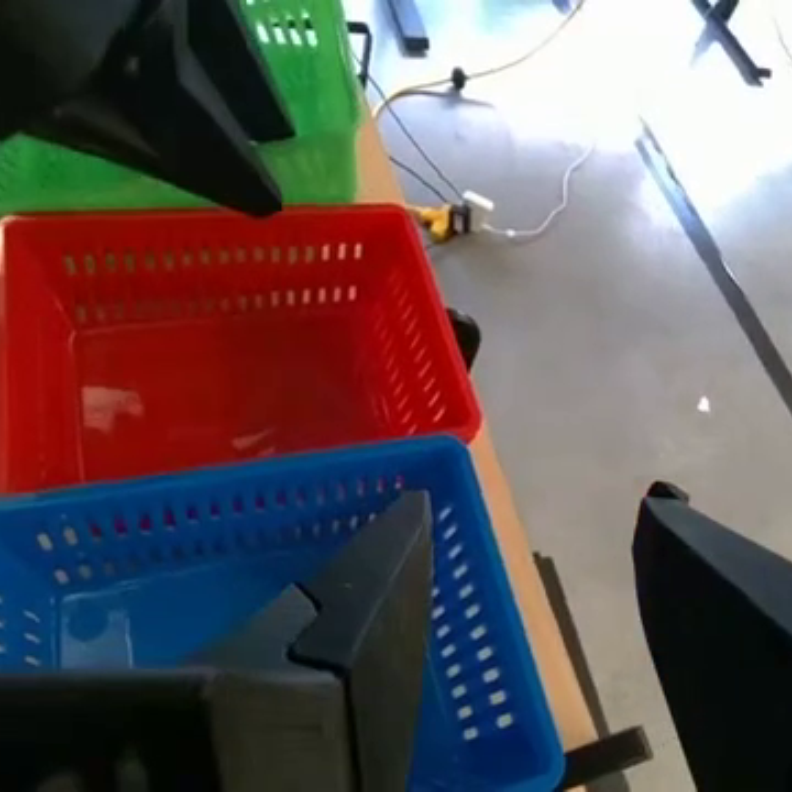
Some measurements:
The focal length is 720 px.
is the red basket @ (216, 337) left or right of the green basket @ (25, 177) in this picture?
right
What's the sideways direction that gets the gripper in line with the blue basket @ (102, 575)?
left
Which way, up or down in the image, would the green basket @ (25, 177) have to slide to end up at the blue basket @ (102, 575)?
down
